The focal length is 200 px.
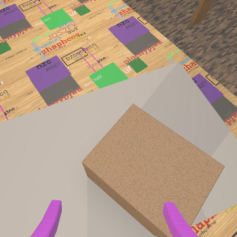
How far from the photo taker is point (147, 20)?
5.526ft

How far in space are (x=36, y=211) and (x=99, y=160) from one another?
0.140m

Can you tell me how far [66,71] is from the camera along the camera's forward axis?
0.372 metres

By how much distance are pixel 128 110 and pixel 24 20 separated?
36.2 centimetres

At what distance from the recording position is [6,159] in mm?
291

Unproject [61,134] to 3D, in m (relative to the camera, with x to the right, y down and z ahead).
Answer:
(-0.094, 0.027, 0.316)

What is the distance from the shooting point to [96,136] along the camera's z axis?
0.321m

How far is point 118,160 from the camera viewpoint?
20.9 centimetres

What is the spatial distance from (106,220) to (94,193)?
3.9 cm

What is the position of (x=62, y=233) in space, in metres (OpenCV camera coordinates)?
(-0.076, 0.154, 0.257)

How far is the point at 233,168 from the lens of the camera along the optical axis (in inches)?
12.50

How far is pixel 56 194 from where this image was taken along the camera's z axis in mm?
277

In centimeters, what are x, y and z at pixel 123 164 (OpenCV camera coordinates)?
(0.4, 4.8, 20.8)

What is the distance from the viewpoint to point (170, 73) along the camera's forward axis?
15.25 inches

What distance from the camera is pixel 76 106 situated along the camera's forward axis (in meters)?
0.340
